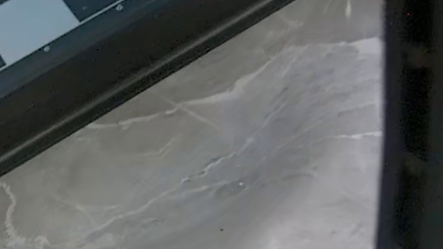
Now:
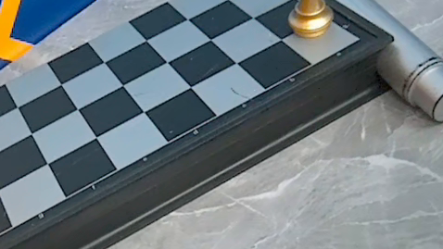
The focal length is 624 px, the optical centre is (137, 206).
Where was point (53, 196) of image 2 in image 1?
out of view
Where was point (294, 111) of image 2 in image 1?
out of view
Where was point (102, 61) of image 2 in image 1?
out of view
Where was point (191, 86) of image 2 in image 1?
out of view
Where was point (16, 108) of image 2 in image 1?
out of view
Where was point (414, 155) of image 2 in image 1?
hidden
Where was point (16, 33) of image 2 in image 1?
out of view
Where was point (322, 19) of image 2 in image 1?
out of view
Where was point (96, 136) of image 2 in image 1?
out of view
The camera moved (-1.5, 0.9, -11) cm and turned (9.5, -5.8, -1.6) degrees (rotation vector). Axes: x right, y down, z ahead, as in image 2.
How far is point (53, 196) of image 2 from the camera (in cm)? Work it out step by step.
Same point in image 1: out of view, so can't triangulate
Estimated depth ~ 38.3 cm
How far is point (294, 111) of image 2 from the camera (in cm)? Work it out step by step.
Same point in image 1: out of view, so can't triangulate
Estimated depth ~ 40.4 cm
